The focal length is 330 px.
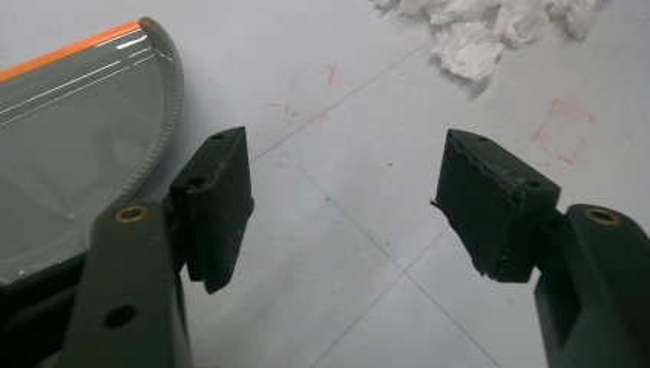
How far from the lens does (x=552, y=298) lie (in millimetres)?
70

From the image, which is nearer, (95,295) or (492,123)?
(95,295)

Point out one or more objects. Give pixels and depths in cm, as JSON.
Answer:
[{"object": "scraps", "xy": [491, 31], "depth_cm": 23.7}, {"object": "dustpan", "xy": [69, 154], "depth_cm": 17.4}]

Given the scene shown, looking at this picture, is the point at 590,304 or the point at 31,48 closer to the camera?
the point at 590,304

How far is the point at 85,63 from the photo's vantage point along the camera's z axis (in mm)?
202

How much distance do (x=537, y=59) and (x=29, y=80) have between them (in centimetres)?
31.9

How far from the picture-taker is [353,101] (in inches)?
7.88

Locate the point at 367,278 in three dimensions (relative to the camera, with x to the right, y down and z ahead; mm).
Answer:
(19, 42, 150)

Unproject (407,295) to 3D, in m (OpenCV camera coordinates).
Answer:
(0.036, 0.049, 0.147)

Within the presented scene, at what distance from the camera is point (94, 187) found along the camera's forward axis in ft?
0.54

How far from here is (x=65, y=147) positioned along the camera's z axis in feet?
0.57

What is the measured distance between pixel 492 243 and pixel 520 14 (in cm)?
23.6

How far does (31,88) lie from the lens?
191mm

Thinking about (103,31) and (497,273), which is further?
(103,31)

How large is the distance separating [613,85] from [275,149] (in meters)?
0.22

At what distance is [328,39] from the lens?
0.23m

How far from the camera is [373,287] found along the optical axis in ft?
0.48

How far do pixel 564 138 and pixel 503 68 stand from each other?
6.1 cm
